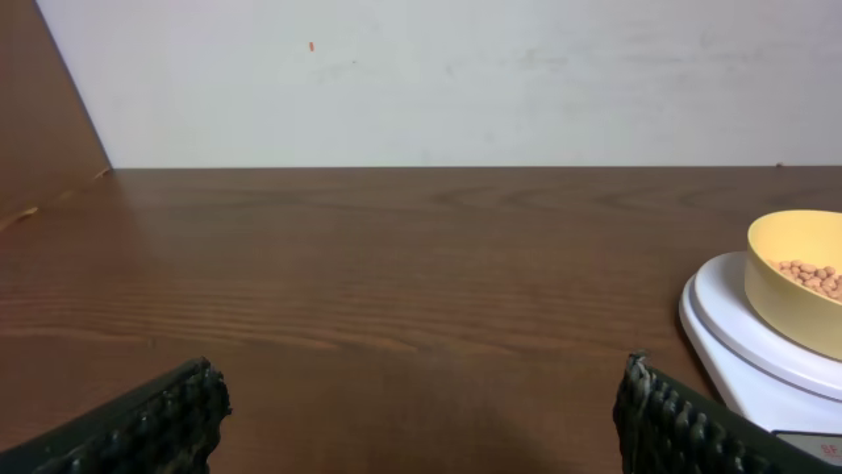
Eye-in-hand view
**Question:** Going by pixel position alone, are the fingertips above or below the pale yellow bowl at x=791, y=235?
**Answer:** below

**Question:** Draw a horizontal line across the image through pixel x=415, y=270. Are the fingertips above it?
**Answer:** no

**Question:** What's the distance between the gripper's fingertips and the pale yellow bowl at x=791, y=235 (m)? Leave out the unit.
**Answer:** 0.338

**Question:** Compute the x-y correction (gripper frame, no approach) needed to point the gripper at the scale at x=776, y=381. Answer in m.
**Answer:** 0.211 to the right / 0.116 down

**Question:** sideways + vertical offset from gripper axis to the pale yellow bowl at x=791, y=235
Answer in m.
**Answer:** 0.263 to the right / 0.060 down

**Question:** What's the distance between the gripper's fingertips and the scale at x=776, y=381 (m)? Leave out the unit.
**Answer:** 0.268

